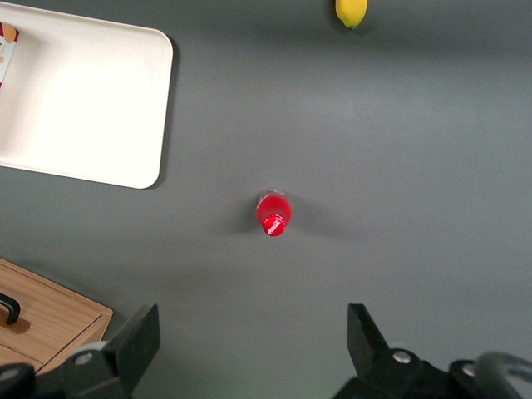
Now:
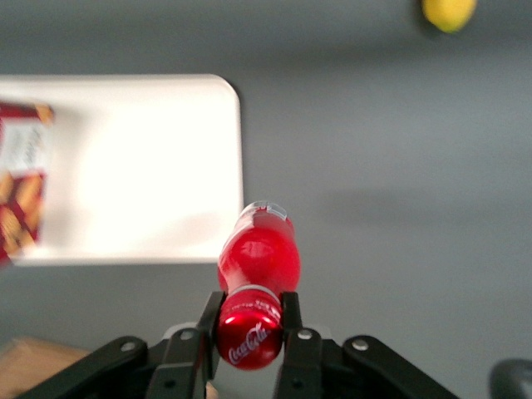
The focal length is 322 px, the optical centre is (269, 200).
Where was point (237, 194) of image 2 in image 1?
[161, 131]
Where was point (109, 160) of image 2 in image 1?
[59, 84]
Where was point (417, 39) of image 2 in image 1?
[328, 30]
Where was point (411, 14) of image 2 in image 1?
[324, 10]
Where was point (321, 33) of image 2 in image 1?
[250, 12]
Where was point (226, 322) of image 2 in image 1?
moved
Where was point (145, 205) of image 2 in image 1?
[82, 128]
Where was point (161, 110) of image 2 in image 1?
[110, 51]
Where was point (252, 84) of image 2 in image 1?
[188, 43]
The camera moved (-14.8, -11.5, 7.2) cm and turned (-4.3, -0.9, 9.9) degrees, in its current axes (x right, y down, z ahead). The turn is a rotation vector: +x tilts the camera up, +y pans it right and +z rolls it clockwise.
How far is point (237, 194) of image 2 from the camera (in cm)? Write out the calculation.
Match in image 1: (161, 131)
Lens distortion: small
With the camera's turn undone = (161, 131) rotated by (4.3, 0.9, -9.9) degrees = (152, 125)
Disparity in x = 152 - 237 = -85 px
Pixels from centre = 152 - 269 = -117 px
Depth = (focal length × move right - pixels from centre × move ahead) / disparity = (322 × (-14.8) - (-117) × 7.2) / (-85) = (-4765.6 - (-842.4)) / (-85) = -3923.2 / (-85) = 46.2 cm
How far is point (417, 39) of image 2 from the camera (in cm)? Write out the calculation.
Match in image 1: (328, 30)
Lens distortion: small
With the camera's turn undone = (328, 30) rotated by (4.3, 0.9, -9.9) degrees = (302, -11)
Disparity in x = 302 - 417 = -115 px
Pixels from centre = 302 - 269 = 33 px
Depth = (focal length × move right - pixels from centre × move ahead) / disparity = (322 × (-14.8) - 33 × 7.2) / (-115) = (-4765.6 - 237.6) / (-115) = -5003.2 / (-115) = 43.5 cm
